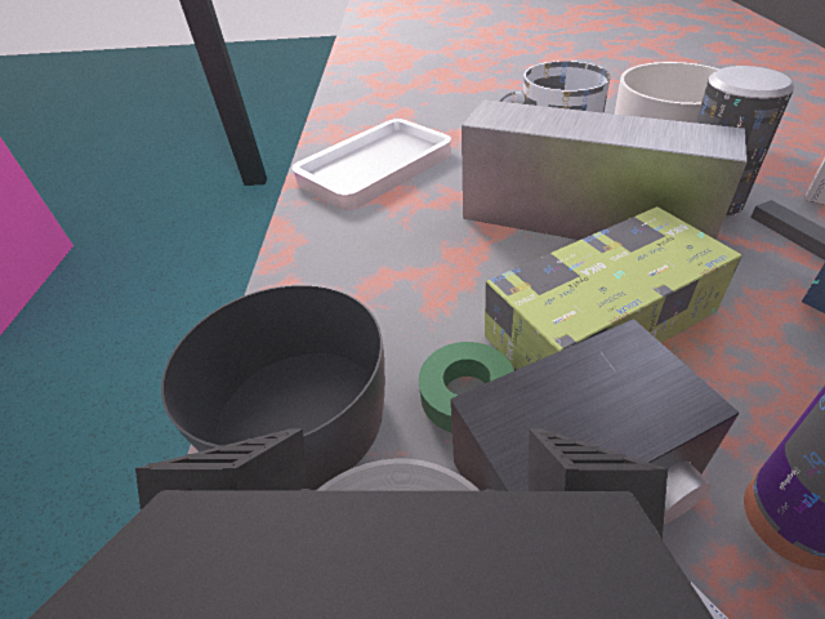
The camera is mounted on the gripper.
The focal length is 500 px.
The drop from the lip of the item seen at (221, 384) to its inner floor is 6.1 centimeters.
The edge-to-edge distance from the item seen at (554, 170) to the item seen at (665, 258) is 1.3 centimeters.
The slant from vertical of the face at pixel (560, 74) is 0 degrees.
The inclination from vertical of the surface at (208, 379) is 8 degrees.
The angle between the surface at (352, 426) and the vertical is 5 degrees.
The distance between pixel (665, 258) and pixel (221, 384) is 32.3 centimeters.
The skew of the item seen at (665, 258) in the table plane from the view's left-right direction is 28 degrees.
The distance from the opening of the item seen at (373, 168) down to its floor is 1.2 centimeters.
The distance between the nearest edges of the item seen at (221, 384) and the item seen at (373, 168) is 19.8 centimeters.
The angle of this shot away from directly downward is 47 degrees.
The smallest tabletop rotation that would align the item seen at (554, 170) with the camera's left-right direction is 24 degrees.
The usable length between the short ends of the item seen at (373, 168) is 15.5 centimeters.
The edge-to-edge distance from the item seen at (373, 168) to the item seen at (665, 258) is 22.6 centimeters.
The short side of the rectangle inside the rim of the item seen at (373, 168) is 8.8 centimeters.
